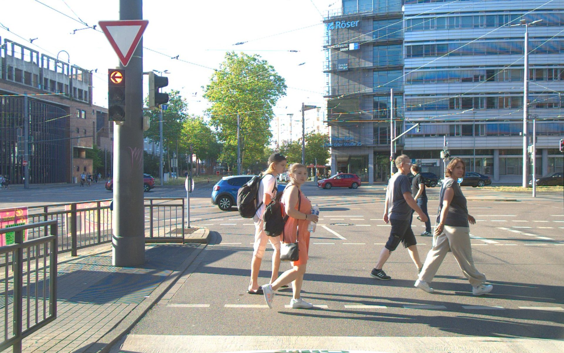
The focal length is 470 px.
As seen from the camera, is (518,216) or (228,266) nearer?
(228,266)

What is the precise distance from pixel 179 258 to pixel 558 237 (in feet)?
31.1

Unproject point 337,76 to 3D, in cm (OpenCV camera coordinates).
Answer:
(698, -1269, 6523)

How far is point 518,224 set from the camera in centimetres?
1512

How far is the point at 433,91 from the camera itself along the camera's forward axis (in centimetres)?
6054

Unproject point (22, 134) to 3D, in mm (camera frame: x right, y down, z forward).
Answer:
(-33776, -4792, 60720)

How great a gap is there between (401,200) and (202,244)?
16.5 ft

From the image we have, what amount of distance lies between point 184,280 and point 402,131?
58.6 meters

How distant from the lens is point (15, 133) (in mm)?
65896

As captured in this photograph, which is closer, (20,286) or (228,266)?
(20,286)

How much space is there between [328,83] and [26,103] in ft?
128

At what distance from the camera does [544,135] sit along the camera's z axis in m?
59.6

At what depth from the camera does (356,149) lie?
64.2m

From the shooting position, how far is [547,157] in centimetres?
6043

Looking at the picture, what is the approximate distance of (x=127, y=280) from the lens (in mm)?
6756

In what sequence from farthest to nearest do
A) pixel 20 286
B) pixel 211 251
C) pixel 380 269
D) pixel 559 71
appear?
1. pixel 559 71
2. pixel 211 251
3. pixel 380 269
4. pixel 20 286

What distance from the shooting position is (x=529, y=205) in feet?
73.6

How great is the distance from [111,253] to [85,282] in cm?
271

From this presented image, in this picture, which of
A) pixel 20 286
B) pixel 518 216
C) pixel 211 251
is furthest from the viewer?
pixel 518 216

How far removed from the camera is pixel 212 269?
782cm

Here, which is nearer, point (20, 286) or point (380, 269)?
point (20, 286)

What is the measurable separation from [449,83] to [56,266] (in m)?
61.5

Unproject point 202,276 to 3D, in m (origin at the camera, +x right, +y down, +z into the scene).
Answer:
(-1.28, 1.49, 7.21)
